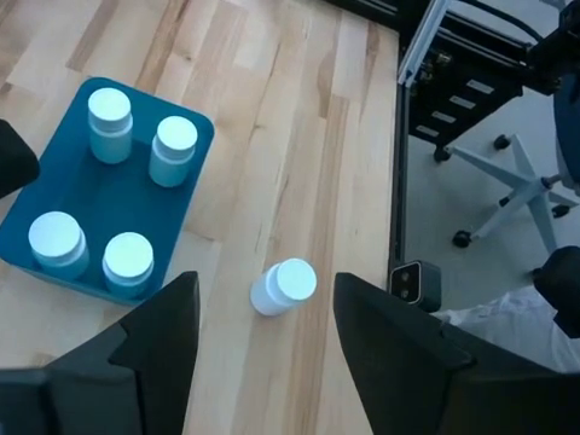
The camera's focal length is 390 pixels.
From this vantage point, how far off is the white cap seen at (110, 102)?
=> 0.341 m
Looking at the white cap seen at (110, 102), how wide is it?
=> 0.034 m
